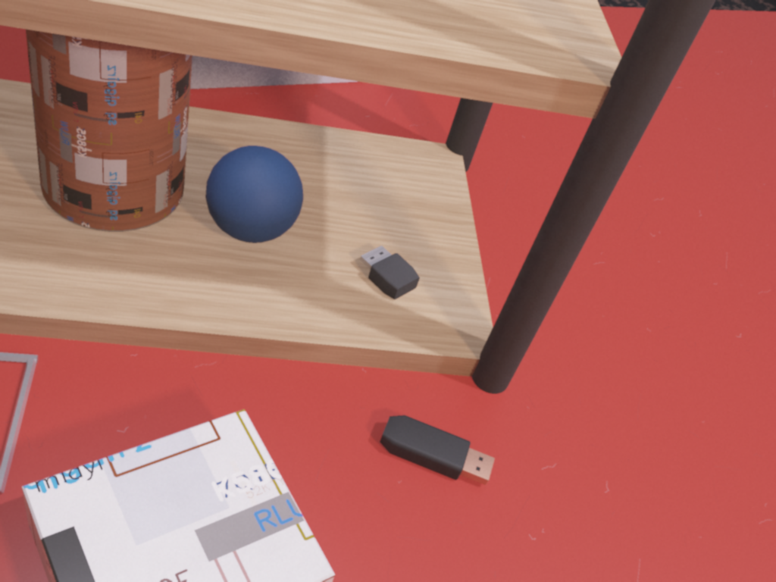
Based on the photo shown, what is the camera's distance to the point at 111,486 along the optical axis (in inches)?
11.83

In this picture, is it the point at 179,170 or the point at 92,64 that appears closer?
the point at 92,64

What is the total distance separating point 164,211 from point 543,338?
19.6cm

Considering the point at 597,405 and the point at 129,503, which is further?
the point at 597,405

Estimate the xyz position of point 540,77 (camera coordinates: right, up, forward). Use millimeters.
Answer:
(51, 71, 286)

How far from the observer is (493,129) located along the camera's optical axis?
0.550 metres

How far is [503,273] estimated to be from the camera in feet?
1.513

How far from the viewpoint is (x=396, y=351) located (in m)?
0.391

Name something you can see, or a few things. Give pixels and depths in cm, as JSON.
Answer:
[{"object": "plug", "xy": [435, 449], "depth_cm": 36.3}]

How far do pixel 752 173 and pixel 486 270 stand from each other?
23.9 cm

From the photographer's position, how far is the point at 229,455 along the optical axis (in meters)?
0.319

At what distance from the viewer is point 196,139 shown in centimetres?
46.0

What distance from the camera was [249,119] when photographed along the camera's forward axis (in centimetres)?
48.1

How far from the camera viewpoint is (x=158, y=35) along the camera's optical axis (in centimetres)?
26.7

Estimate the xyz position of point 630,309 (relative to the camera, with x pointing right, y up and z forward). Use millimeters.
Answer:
(130, -10, 464)

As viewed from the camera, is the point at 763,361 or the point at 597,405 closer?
the point at 597,405

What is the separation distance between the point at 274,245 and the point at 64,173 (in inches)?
3.96

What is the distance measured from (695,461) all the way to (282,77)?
32.1 cm
